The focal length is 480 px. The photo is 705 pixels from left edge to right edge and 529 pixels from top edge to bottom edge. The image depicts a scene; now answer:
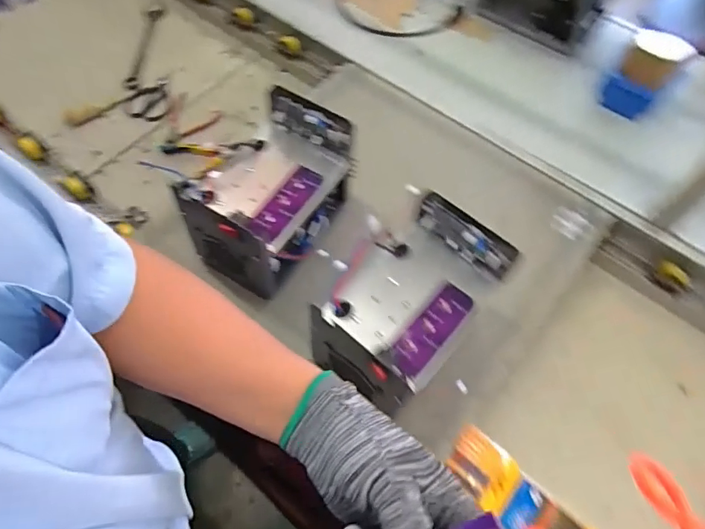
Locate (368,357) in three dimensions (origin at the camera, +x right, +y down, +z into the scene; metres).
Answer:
(0.017, 0.101, 0.521)

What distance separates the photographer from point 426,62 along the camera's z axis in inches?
42.75

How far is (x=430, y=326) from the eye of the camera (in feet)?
1.99

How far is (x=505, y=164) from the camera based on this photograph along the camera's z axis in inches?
36.99

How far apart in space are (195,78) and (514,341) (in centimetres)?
93.5

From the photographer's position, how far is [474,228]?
624 mm

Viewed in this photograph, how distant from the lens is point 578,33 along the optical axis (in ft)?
3.58

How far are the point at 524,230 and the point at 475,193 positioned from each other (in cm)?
12.2

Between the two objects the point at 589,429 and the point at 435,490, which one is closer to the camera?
the point at 435,490

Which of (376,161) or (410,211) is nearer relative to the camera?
(410,211)

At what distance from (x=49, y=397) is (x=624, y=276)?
0.90 meters

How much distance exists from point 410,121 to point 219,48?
552 millimetres

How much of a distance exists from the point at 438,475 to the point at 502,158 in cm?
74.2

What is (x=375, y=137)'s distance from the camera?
0.97m

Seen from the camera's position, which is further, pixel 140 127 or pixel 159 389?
pixel 140 127

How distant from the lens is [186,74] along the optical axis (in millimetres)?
1162

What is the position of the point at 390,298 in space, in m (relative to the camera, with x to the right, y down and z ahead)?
(0.048, 0.044, 0.622)

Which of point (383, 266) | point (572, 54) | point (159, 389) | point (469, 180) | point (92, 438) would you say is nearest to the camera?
point (92, 438)

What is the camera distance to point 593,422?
0.82 meters

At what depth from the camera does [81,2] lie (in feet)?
4.16

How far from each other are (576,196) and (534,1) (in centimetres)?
48.3

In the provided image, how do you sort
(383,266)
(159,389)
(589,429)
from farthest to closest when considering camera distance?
(589,429), (383,266), (159,389)

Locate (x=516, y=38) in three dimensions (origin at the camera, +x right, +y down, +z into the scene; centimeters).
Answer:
(36.8, -51.0, 110.7)
